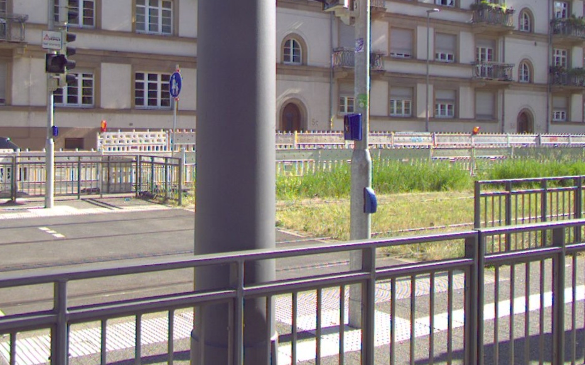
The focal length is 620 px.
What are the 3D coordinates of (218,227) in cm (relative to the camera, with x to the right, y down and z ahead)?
(-113, 65, 930)

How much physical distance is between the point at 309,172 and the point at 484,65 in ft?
86.3

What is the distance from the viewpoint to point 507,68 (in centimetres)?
4109

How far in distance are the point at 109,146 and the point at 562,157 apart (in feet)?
49.2

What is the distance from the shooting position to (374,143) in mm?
18895

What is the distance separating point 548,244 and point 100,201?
8.04 meters

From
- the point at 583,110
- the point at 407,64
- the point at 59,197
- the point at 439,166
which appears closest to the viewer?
the point at 59,197

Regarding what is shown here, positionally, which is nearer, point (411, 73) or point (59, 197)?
point (59, 197)

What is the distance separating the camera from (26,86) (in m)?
22.9

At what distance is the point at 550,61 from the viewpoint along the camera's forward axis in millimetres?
43237

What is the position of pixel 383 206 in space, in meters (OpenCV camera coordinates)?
(1.64, 0.41, 11.81)

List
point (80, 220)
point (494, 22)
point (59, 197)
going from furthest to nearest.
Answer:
point (494, 22), point (59, 197), point (80, 220)

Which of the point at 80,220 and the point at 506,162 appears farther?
the point at 506,162

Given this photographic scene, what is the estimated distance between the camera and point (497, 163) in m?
19.1

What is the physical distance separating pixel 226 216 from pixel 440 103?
1173 inches

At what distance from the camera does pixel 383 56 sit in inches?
1359

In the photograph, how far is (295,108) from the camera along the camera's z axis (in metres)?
31.4

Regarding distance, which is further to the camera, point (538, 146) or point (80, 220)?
point (538, 146)

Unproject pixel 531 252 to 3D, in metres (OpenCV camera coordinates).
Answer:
(2.87, 0.80, 8.13)

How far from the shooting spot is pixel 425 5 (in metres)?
35.7

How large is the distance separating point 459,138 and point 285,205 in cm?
1447

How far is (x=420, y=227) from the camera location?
10.0 m

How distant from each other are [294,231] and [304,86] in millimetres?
22557
